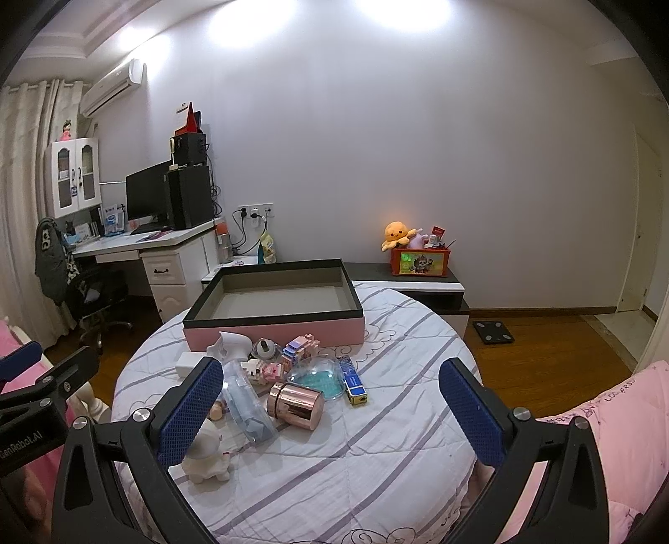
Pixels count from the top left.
### What's the 3D distance the surface at <253, 301> to the surface at <195, 108>? Use m. Number only.
1.68

### what is distance of the surface at <195, 108> to the camera
Use m. Number only.
1.30

### From the camera, how far is the surface at <298, 166>? Use m. Number only.
1.44

### What distance is there between the surface at <409, 77> and the surface at <298, 166>? Use m. Number only.
0.92

### Along the camera's viewing axis, how much farther is the surface at <369, 127> than the surface at <253, 301>? Use m. Number only.
0.76

### How far off is the surface at <394, 234> from the surface at <369, 127>? Use m. Number only.
0.66

### Depth estimate for the surface at <394, 234>, please. Use m. Number only.
1.38

### Tell me how far into the scene the surface at <409, 77> sits, measured from the camera. Use m. Number only.
1.11

